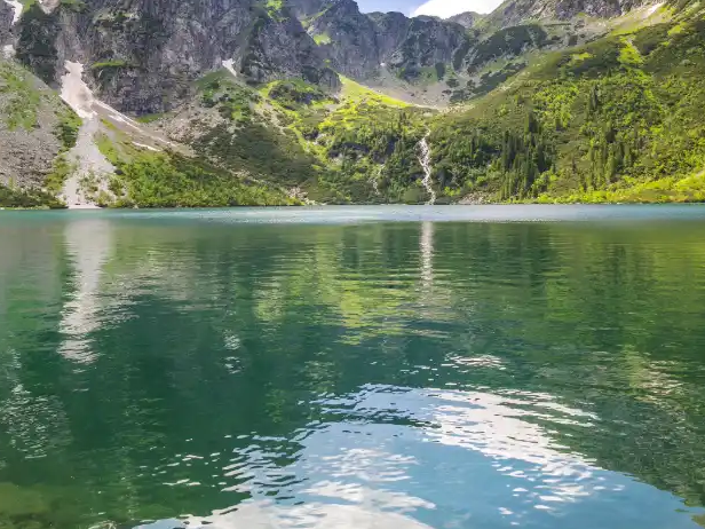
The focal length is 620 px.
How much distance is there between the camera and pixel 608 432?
1993 centimetres

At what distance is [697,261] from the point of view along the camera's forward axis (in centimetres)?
6298

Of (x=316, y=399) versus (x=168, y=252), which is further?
(x=168, y=252)

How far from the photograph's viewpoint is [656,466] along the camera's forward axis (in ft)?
58.0

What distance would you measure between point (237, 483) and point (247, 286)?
3179 cm

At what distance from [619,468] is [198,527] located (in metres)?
10.7

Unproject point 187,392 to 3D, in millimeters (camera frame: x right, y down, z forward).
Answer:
(-6020, 4538, 21963)

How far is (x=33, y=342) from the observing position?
27681 mm

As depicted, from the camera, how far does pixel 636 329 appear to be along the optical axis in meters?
34.1

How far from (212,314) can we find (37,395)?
1547 centimetres

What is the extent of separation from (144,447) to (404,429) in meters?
7.70

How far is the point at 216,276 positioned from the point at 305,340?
23.7 m

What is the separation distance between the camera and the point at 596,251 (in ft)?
240

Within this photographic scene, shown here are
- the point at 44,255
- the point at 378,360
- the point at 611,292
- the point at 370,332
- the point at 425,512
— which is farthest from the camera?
the point at 44,255

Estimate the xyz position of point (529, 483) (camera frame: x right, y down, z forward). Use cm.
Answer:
(404, 517, 1637)

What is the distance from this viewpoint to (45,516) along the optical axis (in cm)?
1281

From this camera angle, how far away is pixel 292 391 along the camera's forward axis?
22904 millimetres

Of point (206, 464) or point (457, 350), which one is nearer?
point (206, 464)

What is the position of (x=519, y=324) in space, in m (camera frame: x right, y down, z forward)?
(8.34, 2.98, 34.79)

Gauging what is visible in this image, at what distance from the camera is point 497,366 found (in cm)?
2677

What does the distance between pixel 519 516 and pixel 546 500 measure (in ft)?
3.67

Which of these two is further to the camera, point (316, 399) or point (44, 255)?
point (44, 255)

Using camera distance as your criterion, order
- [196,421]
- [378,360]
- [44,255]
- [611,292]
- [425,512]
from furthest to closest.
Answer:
[44,255] → [611,292] → [378,360] → [196,421] → [425,512]
